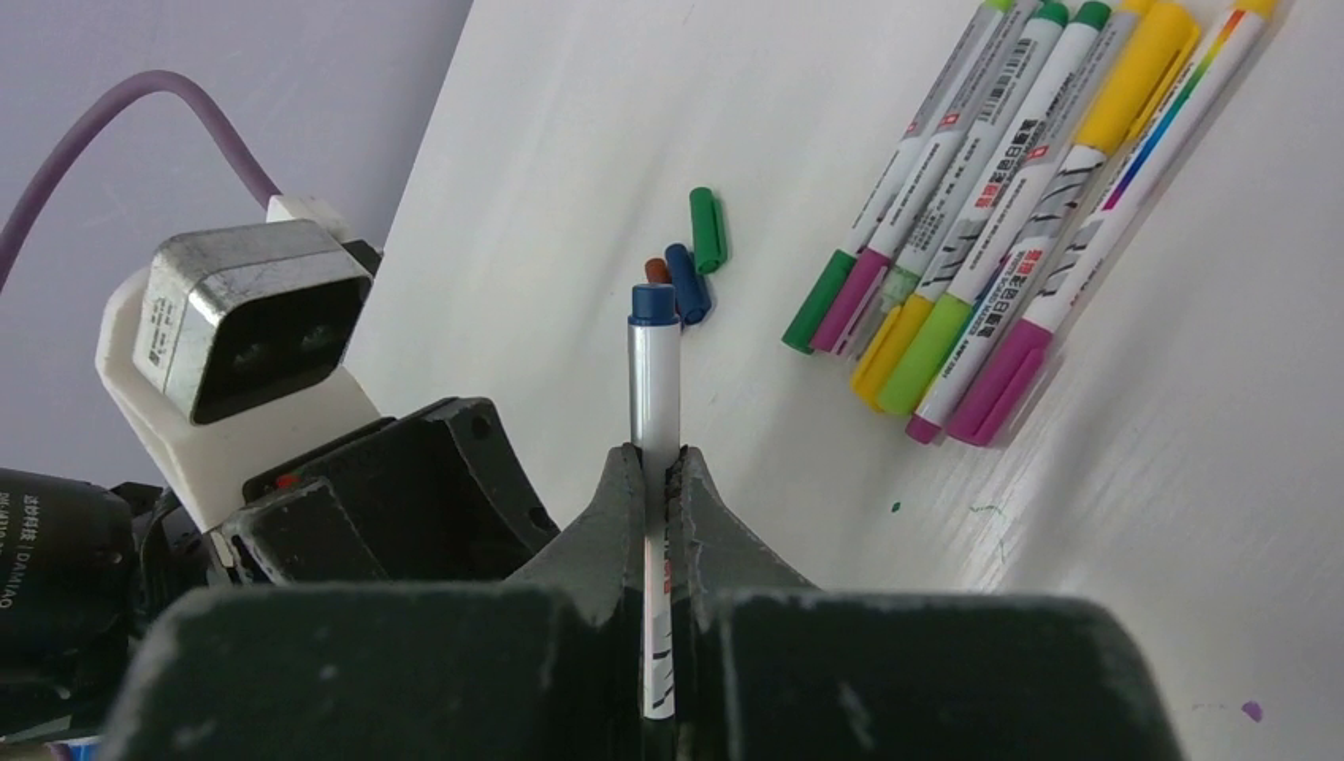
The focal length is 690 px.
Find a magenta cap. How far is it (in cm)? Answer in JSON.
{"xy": [1005, 379], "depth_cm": 20.3}
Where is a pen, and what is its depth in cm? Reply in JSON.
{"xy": [1229, 40], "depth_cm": 17.8}
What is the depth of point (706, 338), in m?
0.313
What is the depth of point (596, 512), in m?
0.103
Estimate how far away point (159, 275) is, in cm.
14.8
